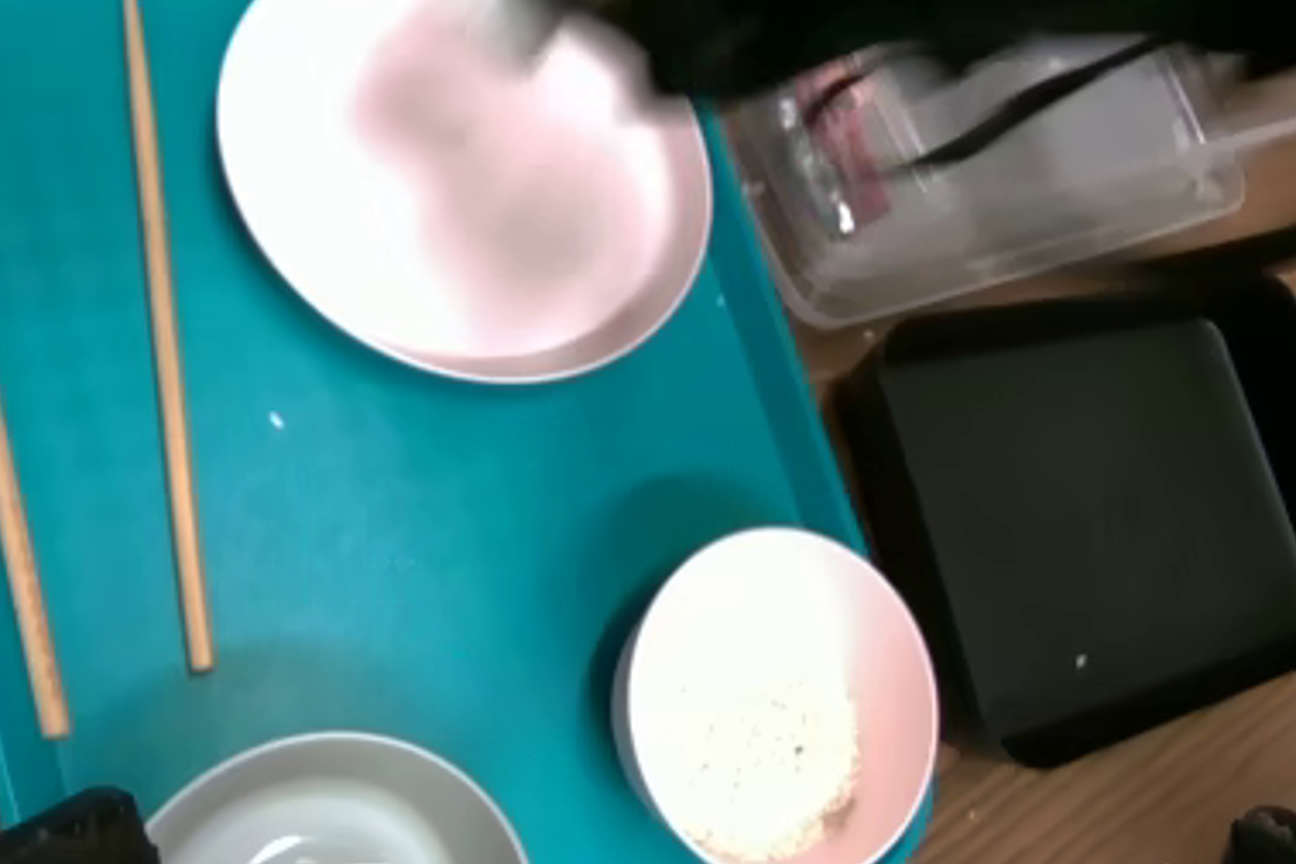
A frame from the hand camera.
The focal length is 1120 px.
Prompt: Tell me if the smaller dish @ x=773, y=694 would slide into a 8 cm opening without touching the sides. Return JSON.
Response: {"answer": false}

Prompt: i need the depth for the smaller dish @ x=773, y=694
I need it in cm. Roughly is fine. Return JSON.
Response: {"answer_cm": 41}

